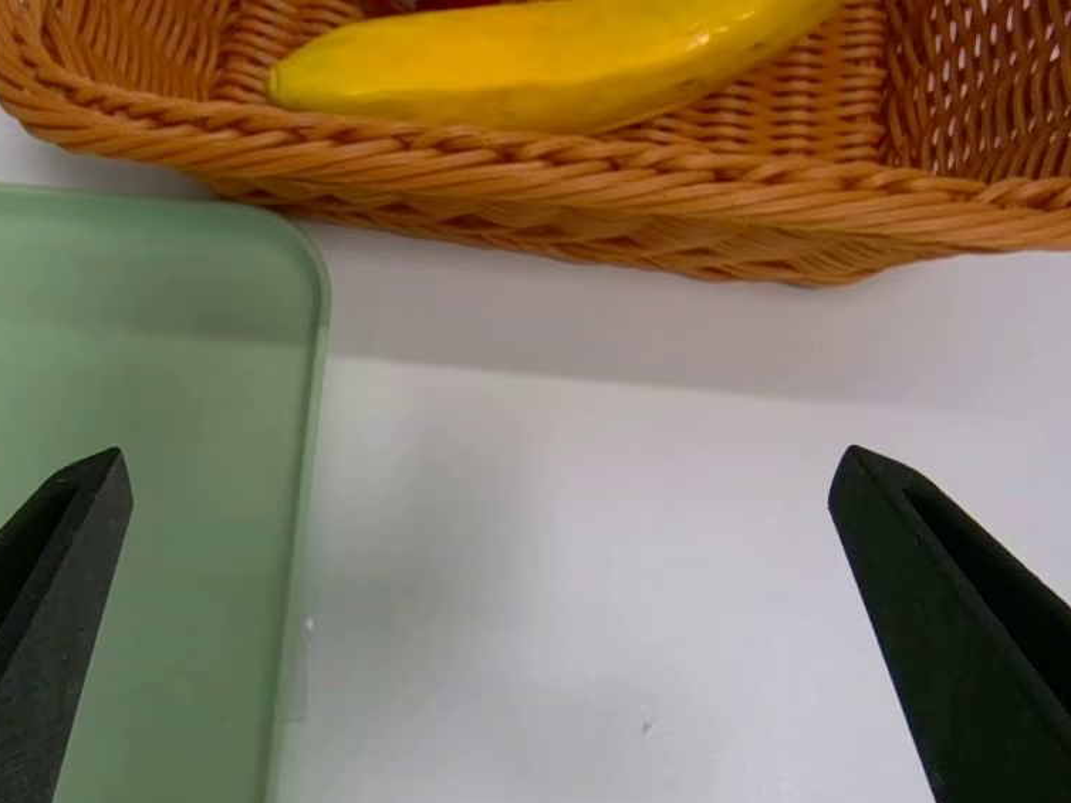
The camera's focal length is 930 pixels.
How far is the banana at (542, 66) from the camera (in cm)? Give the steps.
Physical span ≈ 14.8 cm
Edge pixels: (276, 66), (754, 66)
Apparent span = 754 - 276 = 478 px
Distance = focal length · physical span / apparent span = 930 · 14.8 / 478 = 28.8 cm
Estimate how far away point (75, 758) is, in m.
0.260
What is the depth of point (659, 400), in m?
0.293
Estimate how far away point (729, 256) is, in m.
0.281
